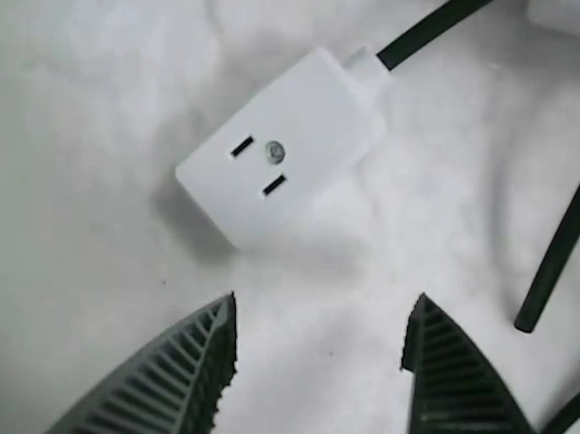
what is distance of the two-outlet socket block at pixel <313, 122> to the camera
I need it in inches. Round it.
Maybe 4 in.
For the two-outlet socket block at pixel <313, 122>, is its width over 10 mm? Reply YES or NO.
YES
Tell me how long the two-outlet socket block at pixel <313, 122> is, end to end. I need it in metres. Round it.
Approximately 0.05 m.
